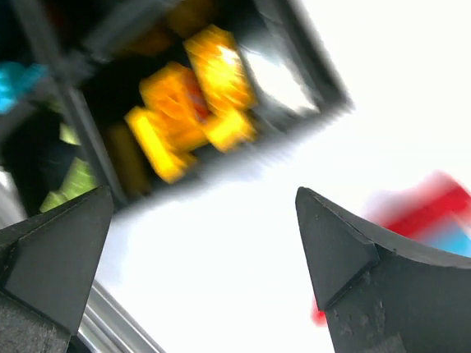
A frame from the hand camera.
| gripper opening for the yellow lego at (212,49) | 4 cm |
